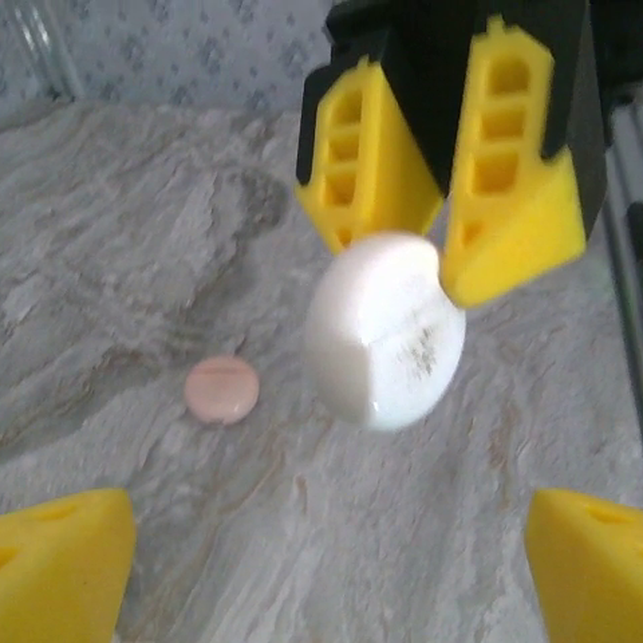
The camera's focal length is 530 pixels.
From this vantage point, how far off is the pinkish disc at x=221, y=390? Estimated at 13.3 inches.
Quick check: width of the pinkish disc at x=221, y=390? Roughly 1.9 inches.
